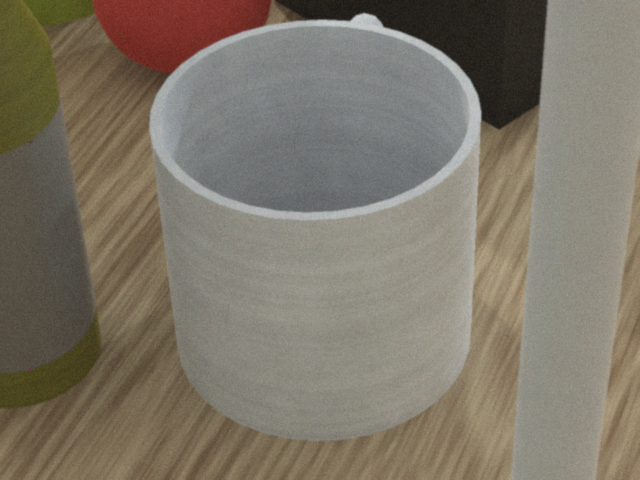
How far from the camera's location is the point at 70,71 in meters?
0.588

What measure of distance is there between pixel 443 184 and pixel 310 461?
9.3 cm

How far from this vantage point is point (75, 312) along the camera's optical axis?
0.452 m

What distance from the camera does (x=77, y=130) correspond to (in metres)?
0.560

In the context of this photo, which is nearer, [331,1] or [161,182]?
[161,182]

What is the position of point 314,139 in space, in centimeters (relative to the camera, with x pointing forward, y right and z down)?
(48.4, -0.2, -3.1)

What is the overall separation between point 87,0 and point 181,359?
0.656ft

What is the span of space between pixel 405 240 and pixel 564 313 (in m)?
0.176

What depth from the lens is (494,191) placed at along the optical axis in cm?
52.8

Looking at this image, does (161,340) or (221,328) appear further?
(161,340)

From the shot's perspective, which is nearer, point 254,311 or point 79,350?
point 254,311

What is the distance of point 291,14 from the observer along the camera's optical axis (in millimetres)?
613

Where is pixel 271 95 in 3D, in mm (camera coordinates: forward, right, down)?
(470, -15, -44)

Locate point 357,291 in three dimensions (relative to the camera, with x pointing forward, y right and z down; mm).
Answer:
(410, 10, 14)

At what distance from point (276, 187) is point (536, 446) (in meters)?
0.253

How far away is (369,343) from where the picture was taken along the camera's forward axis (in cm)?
42.3

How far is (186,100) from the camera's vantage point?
447 millimetres

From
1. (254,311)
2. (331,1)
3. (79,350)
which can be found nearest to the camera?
(254,311)

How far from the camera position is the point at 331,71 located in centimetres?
46.7

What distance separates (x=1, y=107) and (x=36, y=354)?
86mm

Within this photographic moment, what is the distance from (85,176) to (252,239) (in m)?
0.156

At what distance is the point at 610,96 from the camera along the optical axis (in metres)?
0.203

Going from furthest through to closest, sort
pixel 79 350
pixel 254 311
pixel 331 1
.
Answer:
pixel 331 1, pixel 79 350, pixel 254 311
